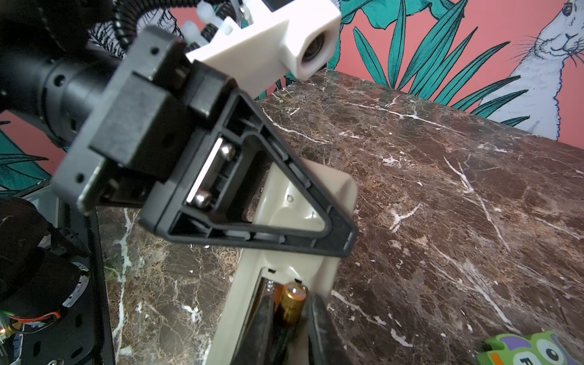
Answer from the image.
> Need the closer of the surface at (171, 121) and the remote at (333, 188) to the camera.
the surface at (171, 121)
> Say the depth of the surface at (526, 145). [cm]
approximately 36.7 centimetres
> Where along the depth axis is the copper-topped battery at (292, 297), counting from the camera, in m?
approximately 0.087 metres
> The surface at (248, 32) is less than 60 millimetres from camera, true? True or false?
false
